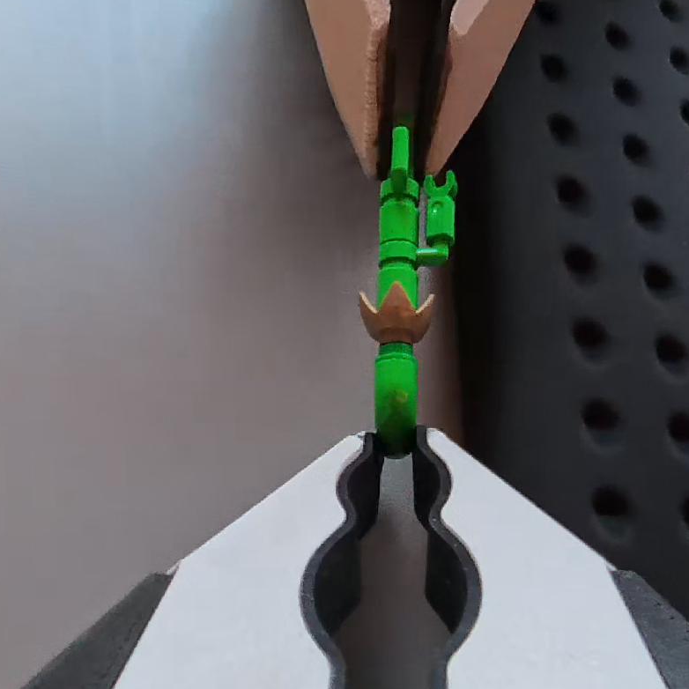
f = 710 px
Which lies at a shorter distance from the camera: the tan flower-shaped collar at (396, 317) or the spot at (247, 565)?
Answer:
the spot at (247, 565)
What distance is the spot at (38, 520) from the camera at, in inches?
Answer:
approx. 5.3 inches
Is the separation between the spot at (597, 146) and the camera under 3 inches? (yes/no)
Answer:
no
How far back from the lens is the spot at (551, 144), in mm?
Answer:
approx. 199 millimeters
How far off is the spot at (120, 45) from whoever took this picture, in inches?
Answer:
approx. 7.8 inches
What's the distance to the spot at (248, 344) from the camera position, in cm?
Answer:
approx. 16.6 centimeters
